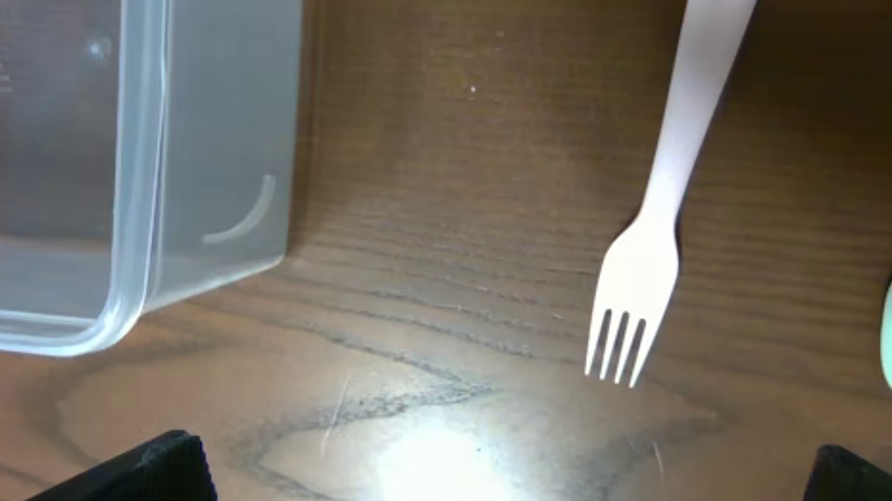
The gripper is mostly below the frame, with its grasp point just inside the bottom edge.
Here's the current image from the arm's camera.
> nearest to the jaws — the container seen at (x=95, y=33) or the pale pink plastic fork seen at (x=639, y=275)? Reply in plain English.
It's the pale pink plastic fork.
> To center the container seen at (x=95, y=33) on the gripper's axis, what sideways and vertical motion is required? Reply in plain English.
The alignment correction needed for the container seen at (x=95, y=33) in the gripper's own frame is 6.2 inches to the left and 2.1 inches up.
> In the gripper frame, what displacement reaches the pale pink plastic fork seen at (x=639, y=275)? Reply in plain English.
Move the gripper 1.9 inches to the right, 0.9 inches down and 4.9 inches forward.
